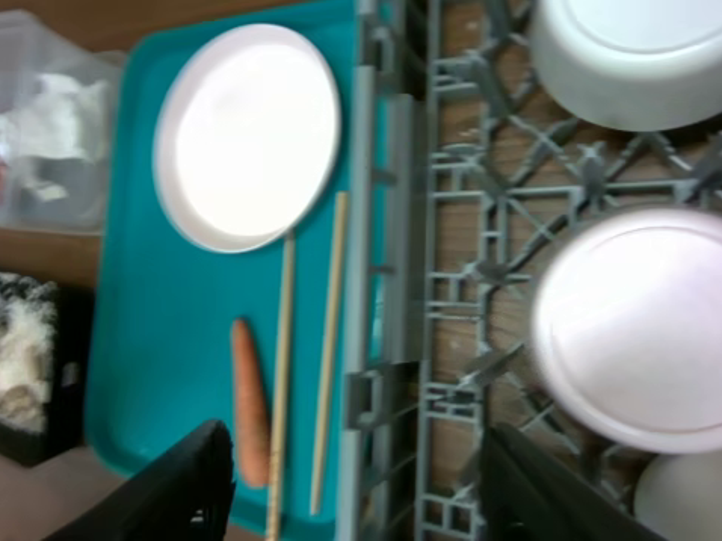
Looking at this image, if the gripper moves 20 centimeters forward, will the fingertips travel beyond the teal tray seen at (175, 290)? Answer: No.
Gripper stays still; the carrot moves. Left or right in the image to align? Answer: Right.
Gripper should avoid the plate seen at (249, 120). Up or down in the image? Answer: Down.
